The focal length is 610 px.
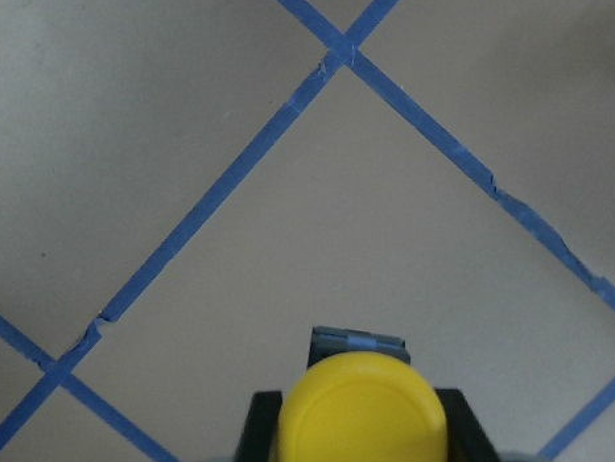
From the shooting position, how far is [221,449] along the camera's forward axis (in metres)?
0.362

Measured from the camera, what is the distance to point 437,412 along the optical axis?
0.466 feet

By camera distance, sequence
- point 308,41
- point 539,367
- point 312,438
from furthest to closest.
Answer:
1. point 539,367
2. point 308,41
3. point 312,438

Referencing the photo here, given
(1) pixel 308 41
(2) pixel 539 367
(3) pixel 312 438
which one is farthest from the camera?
(2) pixel 539 367

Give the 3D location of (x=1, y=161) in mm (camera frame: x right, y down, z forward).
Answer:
(-165, -38, 332)

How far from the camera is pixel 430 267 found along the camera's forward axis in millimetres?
340

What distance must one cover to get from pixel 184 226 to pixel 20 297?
10.2cm

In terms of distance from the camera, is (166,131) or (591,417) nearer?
(166,131)

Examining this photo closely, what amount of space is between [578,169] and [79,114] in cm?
26.9

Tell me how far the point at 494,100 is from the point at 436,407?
0.222 metres

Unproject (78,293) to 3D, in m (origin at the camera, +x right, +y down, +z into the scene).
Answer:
(-0.128, 0.035, 0.345)

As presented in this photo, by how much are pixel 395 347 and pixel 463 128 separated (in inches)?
6.52

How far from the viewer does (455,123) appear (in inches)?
12.80

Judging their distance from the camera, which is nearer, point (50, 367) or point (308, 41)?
point (308, 41)

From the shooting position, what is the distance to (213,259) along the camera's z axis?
0.341 m

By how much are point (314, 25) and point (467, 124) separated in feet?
0.316

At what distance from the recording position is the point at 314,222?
1.103 feet

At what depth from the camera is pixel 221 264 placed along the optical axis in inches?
13.43

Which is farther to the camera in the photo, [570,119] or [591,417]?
[591,417]

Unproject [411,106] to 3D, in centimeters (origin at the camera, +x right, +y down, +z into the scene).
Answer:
(5.5, -6.6, 32.4)

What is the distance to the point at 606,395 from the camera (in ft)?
1.158

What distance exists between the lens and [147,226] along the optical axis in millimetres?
338

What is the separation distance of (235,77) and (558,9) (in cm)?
17.2
